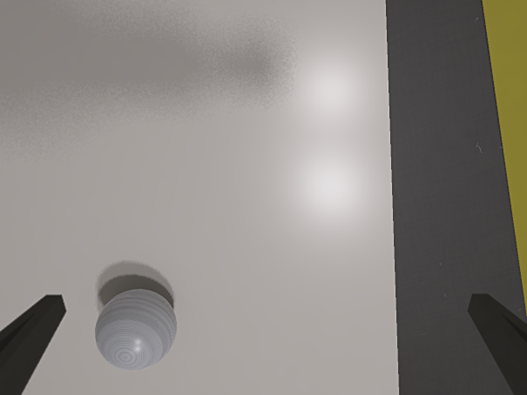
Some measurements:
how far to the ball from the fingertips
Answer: 0.208 m
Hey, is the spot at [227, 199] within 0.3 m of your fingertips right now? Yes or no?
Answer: Yes
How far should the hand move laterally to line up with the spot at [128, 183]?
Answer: Left: 0.094 m
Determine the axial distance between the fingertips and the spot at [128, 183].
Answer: 0.188 m
